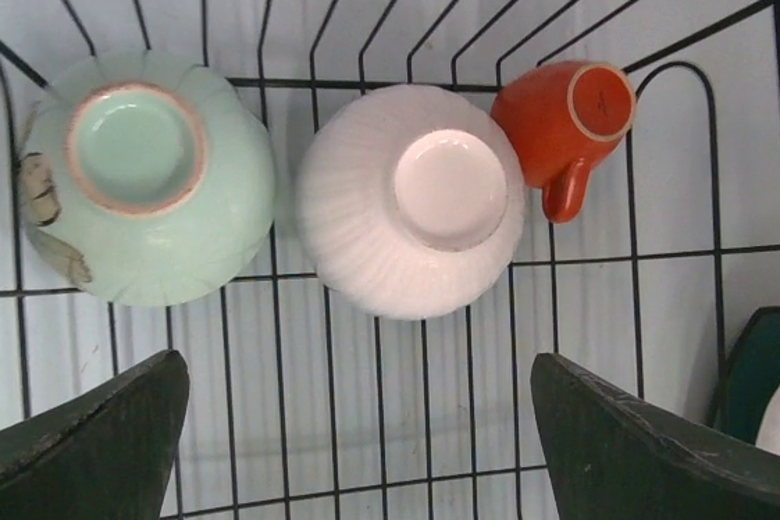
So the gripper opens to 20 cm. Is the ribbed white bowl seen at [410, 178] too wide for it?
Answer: No.
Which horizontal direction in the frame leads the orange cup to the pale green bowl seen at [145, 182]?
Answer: Left.
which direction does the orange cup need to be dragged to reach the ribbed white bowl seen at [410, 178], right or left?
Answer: Left.
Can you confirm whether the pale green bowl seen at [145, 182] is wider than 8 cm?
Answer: Yes.
